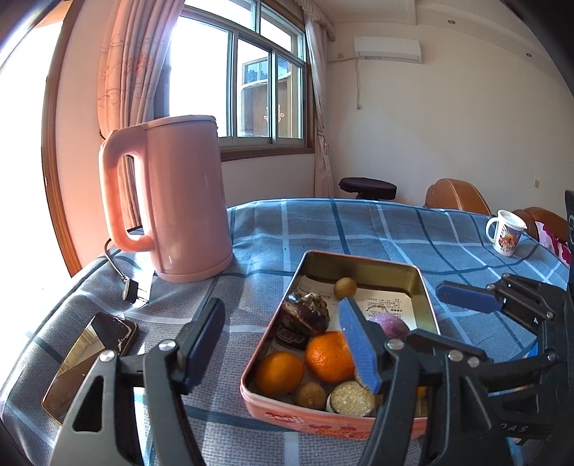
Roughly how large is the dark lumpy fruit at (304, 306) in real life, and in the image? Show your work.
Real span ≈ 4.2 cm
Endpoints: (294, 291), (323, 333)
Apparent span = √((323 - 294)² + (333 - 291)²) = 51 px
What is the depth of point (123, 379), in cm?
5.5
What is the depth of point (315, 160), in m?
2.314
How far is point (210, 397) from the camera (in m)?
0.138
